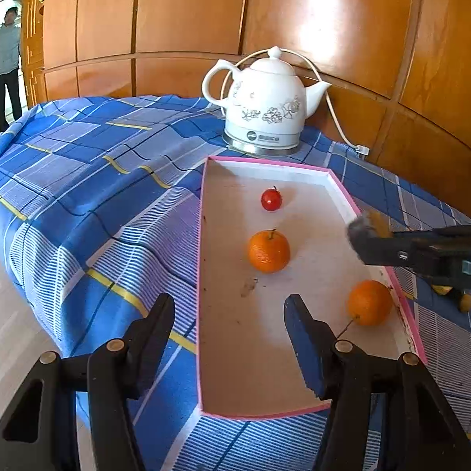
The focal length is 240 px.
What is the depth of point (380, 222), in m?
0.15
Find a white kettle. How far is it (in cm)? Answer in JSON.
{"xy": [268, 104], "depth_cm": 34.3}
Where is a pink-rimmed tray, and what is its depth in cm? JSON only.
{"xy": [248, 370], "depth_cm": 15.3}
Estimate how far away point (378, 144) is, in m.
0.46
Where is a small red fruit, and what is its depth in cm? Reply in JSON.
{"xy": [270, 199], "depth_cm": 27.1}
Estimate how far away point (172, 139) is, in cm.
40.1
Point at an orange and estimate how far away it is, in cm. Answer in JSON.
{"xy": [268, 247], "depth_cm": 19.8}
